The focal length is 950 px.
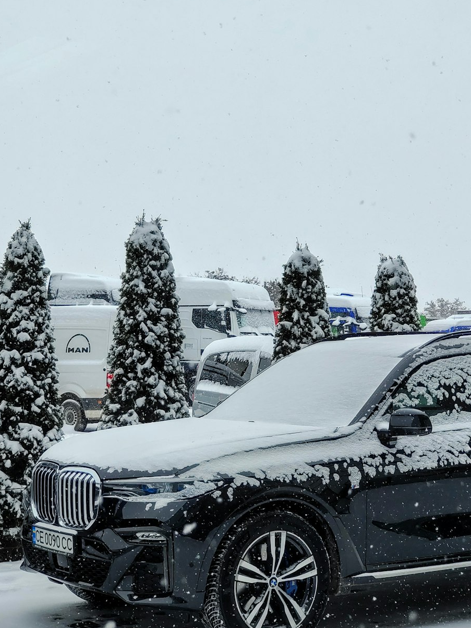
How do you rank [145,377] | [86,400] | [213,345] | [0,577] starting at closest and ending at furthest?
1. [0,577]
2. [145,377]
3. [213,345]
4. [86,400]

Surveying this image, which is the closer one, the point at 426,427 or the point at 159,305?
the point at 426,427

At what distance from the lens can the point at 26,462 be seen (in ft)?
26.9

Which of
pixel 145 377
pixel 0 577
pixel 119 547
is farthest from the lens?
pixel 145 377

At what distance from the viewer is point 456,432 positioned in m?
5.71

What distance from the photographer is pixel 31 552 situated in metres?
5.53

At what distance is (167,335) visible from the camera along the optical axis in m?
10.5

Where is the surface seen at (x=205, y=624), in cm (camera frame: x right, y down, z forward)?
(-16, 160, 491)

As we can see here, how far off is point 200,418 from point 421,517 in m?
1.70

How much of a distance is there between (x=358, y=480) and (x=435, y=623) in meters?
1.15

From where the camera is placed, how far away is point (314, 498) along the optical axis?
16.7 feet

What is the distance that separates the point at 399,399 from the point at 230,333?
2038cm

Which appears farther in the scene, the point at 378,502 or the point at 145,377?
the point at 145,377

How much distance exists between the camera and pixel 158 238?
1057 cm

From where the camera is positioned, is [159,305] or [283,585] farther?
[159,305]

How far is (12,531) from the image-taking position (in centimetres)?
787

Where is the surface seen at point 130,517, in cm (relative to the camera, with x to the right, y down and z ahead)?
(-54, 104, 484)

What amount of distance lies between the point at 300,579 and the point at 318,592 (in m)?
0.14

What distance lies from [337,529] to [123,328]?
228 inches

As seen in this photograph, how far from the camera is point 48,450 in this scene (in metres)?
5.89

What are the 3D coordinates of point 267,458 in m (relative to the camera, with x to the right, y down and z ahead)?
(0.17, 0.77, 5.08)

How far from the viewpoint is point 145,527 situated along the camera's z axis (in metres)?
4.80

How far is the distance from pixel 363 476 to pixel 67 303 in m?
22.4
